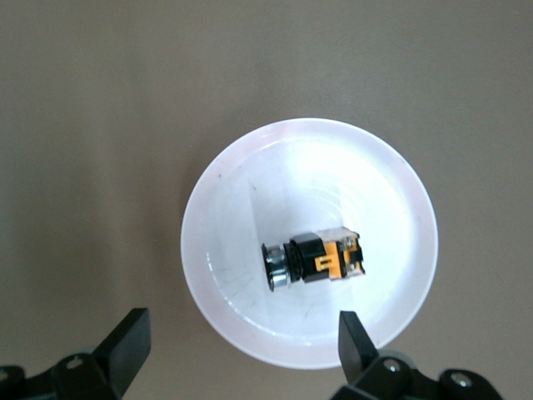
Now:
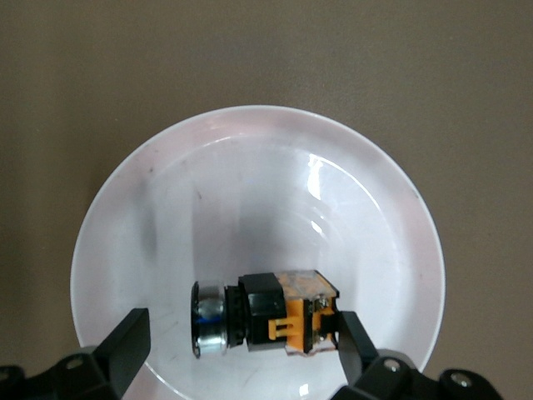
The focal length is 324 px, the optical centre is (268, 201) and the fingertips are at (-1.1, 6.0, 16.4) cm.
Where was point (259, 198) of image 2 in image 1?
[295, 182]
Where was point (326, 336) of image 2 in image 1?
[355, 264]
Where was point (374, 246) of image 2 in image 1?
[382, 203]
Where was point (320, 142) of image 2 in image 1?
[331, 136]
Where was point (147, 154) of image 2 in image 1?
[217, 165]
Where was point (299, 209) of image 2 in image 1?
[324, 186]
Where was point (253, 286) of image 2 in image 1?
[301, 240]
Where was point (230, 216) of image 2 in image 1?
[277, 198]
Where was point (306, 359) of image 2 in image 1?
[344, 283]
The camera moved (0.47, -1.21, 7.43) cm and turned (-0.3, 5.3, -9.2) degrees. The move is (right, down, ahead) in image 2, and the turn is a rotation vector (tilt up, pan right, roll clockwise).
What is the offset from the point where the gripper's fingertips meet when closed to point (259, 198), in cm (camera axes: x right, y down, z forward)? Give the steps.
In image 1: (295, 182)
Lens distortion: small, but the parallax is too slight for a reliable depth
Depth by eye: about 16.8 cm
Right of the camera = (x - centre x) * depth / focal length = (259 - 268) * 16.8 / 324 = -0.5 cm
Down from the camera = (y - centre y) * depth / focal length = (198 - 201) * 16.8 / 324 = -0.2 cm
Offset = (right, down, depth) - fingertips = (-0.5, -0.2, 16.8) - (-1.1, 6.0, 16.4) = (0.6, -6.2, 0.4) cm
Would the fingertips close on that exact spot? no
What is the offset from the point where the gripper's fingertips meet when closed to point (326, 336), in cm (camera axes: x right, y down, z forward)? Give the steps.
In image 1: (355, 264)
Lens distortion: small
Without the rotation = (355, 264) rotated by (0.3, -5.3, 9.2) degrees = (313, 272)
Shift in y = 272 - 336 = -64 px
Pixels from centre = 272 - 201 = 71 px
Depth = (focal length * move down - pixels from centre * move ahead) / shift = (324 * (-1.21) - 71 * 7.43) / (-64) = (-392.04 - 527.53) / (-64) = -919.57 / (-64) = 14.4 cm
Right of the camera = (x - centre x) * depth / focal length = (326 - 268) * 14.4 / 324 = 2.6 cm
Down from the camera = (y - centre y) * depth / focal length = (336 - 201) * 14.4 / 324 = 6.0 cm
Offset = (right, down, depth) - fingertips = (2.6, 6.0, 14.4) - (-1.1, 6.0, 16.4) = (3.7, 0.0, -2.0) cm
Would the fingertips close on that exact spot? maybe
